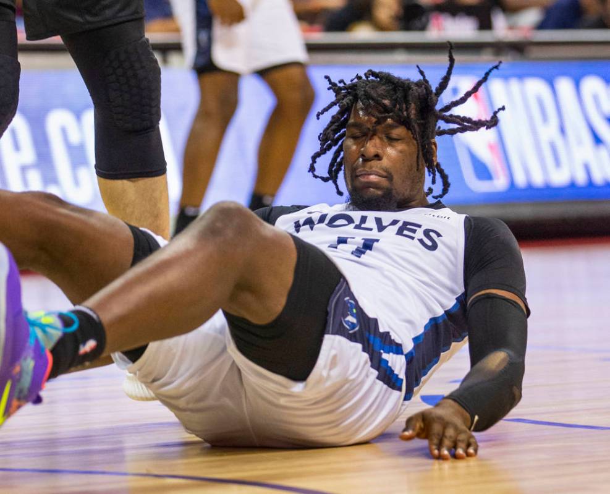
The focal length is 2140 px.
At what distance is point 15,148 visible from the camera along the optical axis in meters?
11.6

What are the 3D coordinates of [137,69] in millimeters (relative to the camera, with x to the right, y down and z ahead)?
(-398, -421, 5074)

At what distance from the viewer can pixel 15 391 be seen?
2.84 m

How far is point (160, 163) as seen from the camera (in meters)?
5.21

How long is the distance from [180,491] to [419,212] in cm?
151

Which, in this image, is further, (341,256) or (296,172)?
(296,172)

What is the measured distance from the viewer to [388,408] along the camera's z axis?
151 inches

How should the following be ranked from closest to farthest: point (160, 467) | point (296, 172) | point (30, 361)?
1. point (30, 361)
2. point (160, 467)
3. point (296, 172)

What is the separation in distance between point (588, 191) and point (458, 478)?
36.1 feet

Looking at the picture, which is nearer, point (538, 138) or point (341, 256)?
point (341, 256)

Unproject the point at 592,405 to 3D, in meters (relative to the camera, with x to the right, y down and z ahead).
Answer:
(0.60, 0.33, 4.50)

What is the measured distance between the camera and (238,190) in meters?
12.2

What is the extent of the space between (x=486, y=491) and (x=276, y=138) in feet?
22.7

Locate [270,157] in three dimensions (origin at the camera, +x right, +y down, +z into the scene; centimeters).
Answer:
(-16, -42, 991)

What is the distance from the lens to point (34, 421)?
4684mm

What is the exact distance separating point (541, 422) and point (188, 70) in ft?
27.4

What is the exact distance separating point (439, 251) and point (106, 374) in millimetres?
2176

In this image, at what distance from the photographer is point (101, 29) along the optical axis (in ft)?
16.5

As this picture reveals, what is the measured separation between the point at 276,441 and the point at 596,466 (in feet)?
2.42

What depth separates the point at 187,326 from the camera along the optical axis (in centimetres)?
326

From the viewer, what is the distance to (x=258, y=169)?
9922mm

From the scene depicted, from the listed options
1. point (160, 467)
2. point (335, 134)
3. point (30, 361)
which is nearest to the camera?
point (30, 361)

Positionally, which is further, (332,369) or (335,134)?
(335,134)
